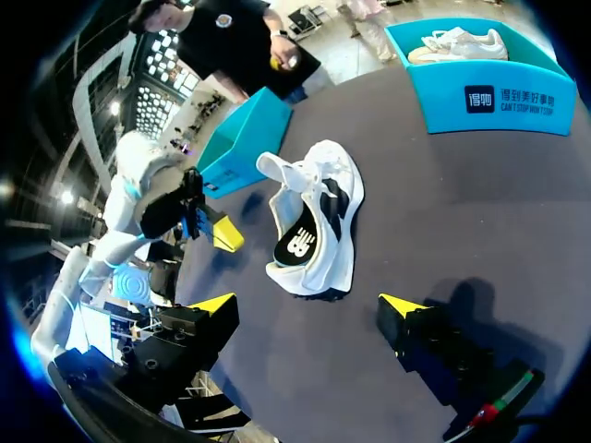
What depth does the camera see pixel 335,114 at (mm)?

451

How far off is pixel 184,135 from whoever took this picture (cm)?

543.8

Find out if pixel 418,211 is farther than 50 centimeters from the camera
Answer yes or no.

No.

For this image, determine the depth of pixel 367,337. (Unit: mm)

234

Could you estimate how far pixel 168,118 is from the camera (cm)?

480.7

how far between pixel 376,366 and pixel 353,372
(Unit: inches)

1.5

